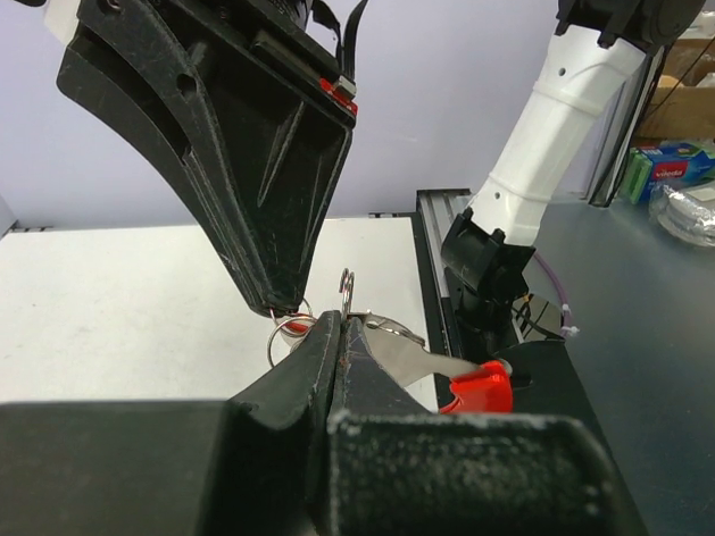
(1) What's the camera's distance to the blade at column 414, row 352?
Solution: roughly 0.162 m
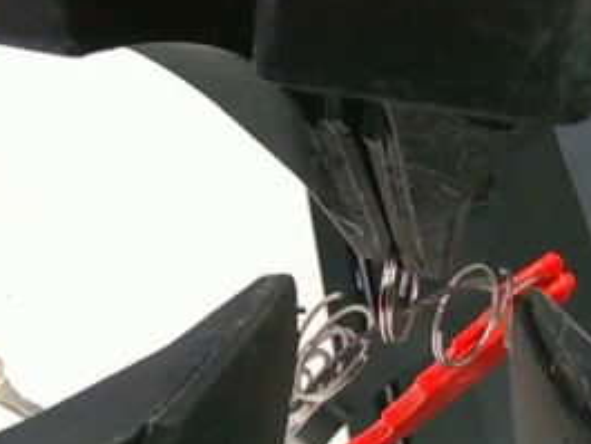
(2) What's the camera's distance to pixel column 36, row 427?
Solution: roughly 0.089 m
